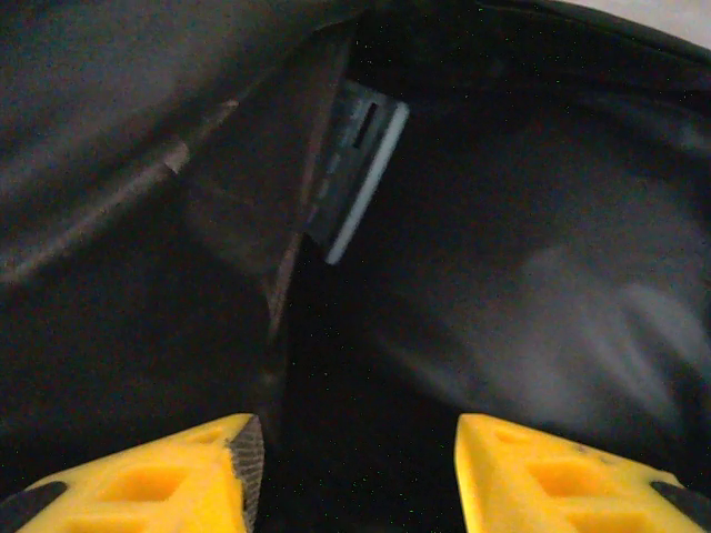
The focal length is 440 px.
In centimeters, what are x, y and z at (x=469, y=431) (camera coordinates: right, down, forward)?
(2.2, 3.0, 8.3)

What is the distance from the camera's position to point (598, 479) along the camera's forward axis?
6.6cm

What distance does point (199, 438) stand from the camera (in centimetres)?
7.9

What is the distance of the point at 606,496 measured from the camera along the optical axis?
0.06 meters

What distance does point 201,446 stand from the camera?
7.5 cm

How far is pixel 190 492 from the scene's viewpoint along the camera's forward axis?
0.202 ft

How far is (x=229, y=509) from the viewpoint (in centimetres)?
7.3

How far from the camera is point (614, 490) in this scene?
2.44 inches

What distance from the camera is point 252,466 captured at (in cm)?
8.7

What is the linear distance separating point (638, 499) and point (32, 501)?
0.272 ft

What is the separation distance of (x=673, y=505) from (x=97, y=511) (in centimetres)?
7.7

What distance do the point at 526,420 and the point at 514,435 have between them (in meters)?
0.02

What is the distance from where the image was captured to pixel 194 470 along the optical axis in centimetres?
6.8

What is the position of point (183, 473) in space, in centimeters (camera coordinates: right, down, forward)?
(-2.7, 3.2, 6.8)

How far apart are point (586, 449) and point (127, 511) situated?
0.07m

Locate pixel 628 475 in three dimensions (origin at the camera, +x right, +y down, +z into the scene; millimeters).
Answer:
(41, 31, 64)
